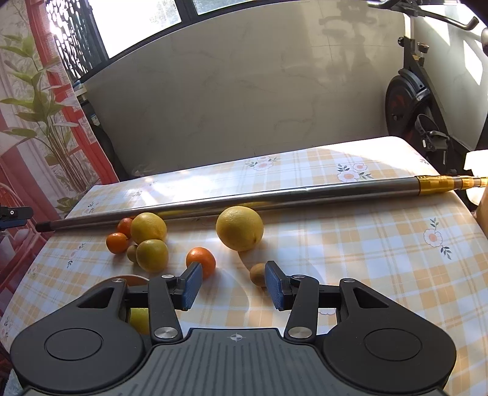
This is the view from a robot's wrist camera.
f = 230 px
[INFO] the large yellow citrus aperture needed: 6 centimeters
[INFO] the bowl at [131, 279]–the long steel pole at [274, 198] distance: 23 centimeters
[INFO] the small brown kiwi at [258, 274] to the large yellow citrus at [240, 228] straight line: 6 centimeters
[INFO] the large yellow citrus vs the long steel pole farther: the long steel pole
